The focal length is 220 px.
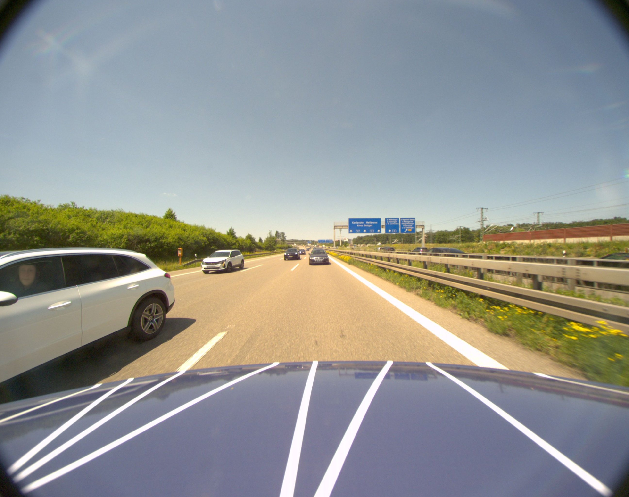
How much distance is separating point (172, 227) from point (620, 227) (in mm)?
64627

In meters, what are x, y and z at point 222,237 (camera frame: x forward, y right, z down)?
(48.98, -20.72, -2.99)

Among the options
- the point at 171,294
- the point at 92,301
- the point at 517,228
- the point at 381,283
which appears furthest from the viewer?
the point at 517,228

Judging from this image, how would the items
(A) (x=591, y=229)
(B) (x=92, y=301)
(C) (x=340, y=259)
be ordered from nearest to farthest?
(B) (x=92, y=301)
(C) (x=340, y=259)
(A) (x=591, y=229)

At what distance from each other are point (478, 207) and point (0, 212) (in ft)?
277

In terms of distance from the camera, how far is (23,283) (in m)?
2.41

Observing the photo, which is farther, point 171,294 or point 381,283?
point 381,283

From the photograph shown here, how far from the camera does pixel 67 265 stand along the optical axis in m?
2.93

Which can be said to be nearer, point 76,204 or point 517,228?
point 76,204

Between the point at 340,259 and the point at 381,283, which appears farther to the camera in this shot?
the point at 340,259

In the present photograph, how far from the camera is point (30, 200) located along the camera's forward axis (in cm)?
2290

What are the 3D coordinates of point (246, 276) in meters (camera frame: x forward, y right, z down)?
(13.80, -4.30, 1.60)

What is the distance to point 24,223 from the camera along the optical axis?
16.5 metres

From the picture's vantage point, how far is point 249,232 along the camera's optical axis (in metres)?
77.1

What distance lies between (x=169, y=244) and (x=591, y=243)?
56.5 metres

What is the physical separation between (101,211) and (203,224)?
19659 millimetres

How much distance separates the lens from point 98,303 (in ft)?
10.1

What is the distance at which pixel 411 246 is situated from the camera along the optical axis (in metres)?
75.7

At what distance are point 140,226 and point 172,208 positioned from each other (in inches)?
806

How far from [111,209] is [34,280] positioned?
37.6 metres

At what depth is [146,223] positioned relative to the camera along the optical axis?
107 ft

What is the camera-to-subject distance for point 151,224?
33.1 metres

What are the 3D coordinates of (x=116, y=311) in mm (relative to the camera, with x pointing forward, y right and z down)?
(3282, -2961, 895)
